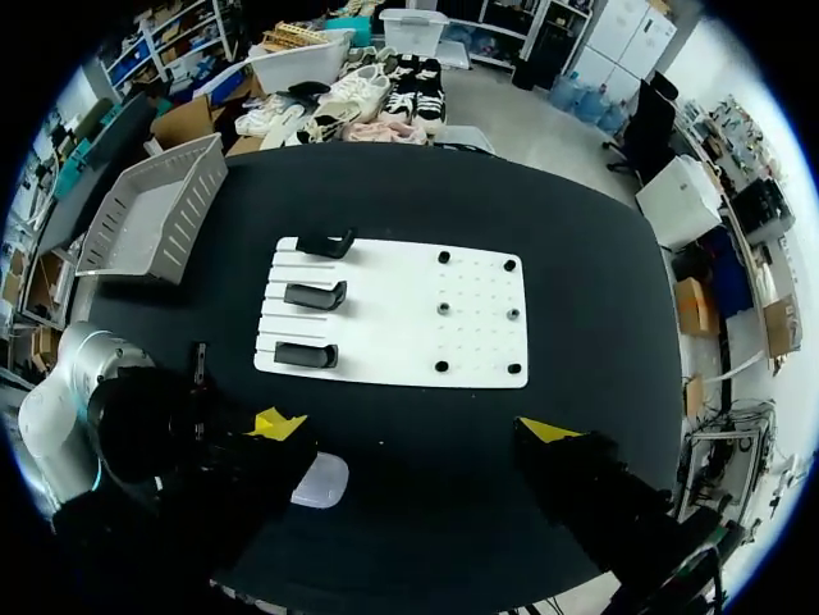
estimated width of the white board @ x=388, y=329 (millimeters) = 156
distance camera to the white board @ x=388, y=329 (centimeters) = 27.6
